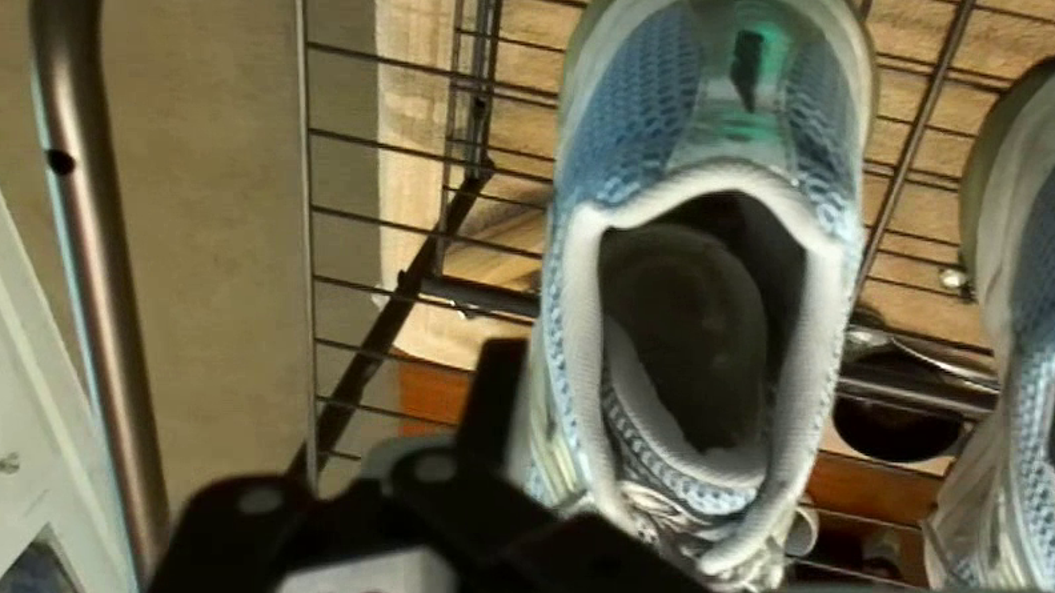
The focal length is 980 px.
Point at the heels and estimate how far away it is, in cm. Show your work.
Position in the image: (742, 55)
Opposite edges: (548, 247), (852, 290)
Apparent span = √((852 - 548)² + (290 - 247)²) = 307 px
True span ≈ 6.8 cm
Distance from the camera = focal length · true span / apparent span = 980 · 6.8 / 307 = 21.7 cm
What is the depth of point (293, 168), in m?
1.652
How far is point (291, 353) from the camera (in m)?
1.895
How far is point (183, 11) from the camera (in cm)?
151.9
